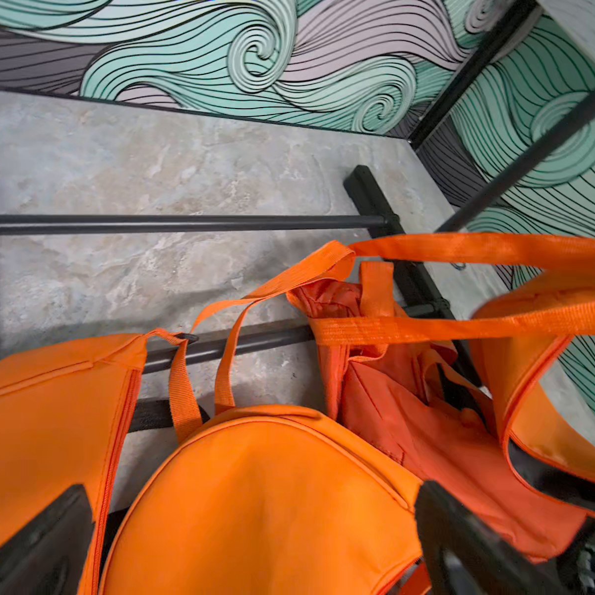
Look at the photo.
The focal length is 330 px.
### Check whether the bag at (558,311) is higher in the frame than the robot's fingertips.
yes

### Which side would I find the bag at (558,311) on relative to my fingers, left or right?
right

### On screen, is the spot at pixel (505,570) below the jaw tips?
yes

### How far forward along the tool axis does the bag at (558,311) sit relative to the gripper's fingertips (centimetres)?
12.7

